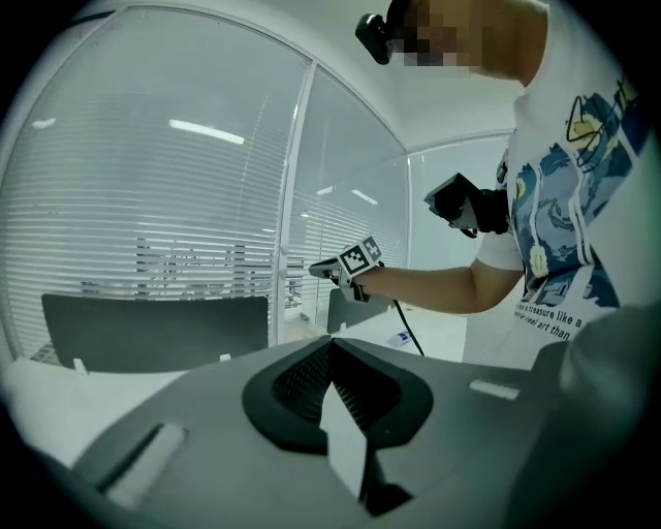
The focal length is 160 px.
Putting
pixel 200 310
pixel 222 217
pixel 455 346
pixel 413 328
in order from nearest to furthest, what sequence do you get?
1. pixel 200 310
2. pixel 222 217
3. pixel 455 346
4. pixel 413 328

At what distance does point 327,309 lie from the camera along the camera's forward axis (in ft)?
2.411

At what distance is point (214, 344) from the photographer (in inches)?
15.53

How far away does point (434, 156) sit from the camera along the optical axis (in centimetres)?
116.7

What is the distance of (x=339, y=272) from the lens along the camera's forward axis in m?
0.365

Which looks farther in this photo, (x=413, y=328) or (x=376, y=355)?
(x=413, y=328)

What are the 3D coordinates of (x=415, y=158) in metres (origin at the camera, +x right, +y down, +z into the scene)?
(0.868, -1.051, 1.308)

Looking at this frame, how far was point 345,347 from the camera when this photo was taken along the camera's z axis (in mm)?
90

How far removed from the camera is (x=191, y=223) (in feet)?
1.232

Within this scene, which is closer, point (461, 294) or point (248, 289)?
point (461, 294)

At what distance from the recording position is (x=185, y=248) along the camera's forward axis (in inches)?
14.51

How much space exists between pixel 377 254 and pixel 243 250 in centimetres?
43.3

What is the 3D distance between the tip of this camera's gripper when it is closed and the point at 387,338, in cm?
77.7

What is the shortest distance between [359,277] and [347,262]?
5.1cm

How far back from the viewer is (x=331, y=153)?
71.4 cm

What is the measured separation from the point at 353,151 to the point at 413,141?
3.385 feet

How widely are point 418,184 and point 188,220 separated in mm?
1704

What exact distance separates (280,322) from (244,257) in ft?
0.926

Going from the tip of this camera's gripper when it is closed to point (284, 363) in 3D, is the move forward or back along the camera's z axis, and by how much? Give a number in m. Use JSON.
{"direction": "back", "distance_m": 0.042}

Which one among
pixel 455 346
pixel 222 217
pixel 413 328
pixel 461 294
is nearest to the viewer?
pixel 461 294

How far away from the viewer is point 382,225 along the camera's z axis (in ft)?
3.474

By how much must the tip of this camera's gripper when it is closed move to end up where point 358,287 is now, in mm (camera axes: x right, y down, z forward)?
(60, 11, 261)

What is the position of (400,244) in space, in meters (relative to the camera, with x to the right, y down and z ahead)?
(0.597, -0.145, 1.269)

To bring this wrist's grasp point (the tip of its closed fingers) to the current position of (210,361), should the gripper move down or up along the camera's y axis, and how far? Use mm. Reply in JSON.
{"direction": "down", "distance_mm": 272}

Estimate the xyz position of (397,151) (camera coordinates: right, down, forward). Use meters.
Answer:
(0.615, -1.019, 1.204)

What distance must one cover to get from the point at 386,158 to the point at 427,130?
2.485ft

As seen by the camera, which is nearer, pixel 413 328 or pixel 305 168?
pixel 305 168
